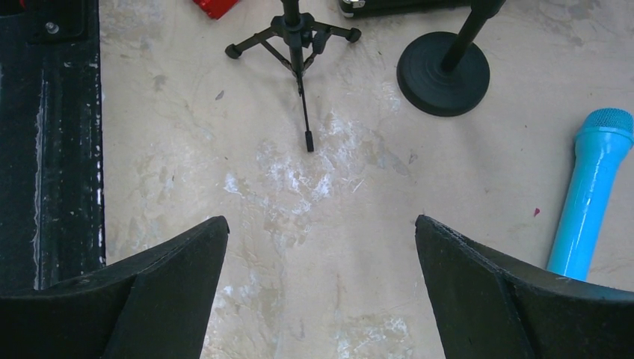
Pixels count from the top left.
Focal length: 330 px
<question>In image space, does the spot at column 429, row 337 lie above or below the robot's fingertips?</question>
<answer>below</answer>
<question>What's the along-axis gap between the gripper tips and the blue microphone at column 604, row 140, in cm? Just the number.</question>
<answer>17.7</answer>
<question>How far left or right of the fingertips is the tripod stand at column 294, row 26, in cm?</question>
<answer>left by 2.4</answer>
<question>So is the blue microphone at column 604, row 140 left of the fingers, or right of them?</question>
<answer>right</answer>
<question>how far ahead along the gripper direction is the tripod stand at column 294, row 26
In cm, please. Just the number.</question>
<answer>22.8</answer>
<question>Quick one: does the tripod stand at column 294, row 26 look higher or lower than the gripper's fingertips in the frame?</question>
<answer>higher</answer>
